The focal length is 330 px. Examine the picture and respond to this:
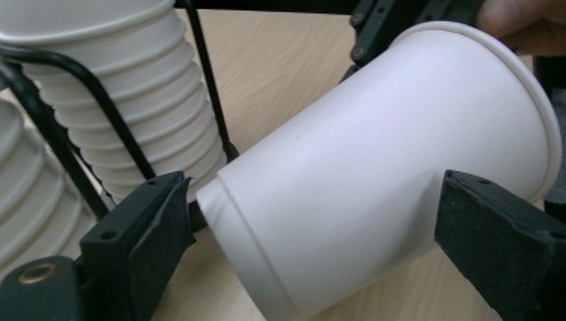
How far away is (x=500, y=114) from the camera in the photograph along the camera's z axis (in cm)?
10.4

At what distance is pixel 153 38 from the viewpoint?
165 mm

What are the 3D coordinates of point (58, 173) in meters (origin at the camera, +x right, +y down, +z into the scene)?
(-0.099, 0.006, 0.143)

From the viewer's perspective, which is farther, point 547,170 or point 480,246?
point 547,170

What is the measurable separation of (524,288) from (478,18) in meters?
0.12

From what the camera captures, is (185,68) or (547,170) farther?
(185,68)

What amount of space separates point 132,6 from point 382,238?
0.486 ft

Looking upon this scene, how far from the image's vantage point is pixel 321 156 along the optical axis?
0.10 meters

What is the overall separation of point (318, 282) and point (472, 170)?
61 mm

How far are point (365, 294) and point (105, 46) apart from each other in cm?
18.1

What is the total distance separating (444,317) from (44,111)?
205 mm

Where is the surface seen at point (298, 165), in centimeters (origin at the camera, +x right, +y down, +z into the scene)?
(0.5, 0.2, 10.4)

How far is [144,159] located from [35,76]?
0.207 feet

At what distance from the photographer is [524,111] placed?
0.340 feet

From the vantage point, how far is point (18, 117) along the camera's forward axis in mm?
128

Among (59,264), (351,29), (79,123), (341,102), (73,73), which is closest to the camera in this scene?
(59,264)

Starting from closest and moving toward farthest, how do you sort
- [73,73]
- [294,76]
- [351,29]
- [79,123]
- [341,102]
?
[341,102] → [73,73] → [79,123] → [294,76] → [351,29]

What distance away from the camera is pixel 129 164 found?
183 mm

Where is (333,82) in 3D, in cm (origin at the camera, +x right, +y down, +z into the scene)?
(5.3, -8.2, 35.0)

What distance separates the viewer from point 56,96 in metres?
0.16

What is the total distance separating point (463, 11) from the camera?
0.14 metres

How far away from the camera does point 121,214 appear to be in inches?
2.93

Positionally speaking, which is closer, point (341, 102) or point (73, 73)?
point (341, 102)
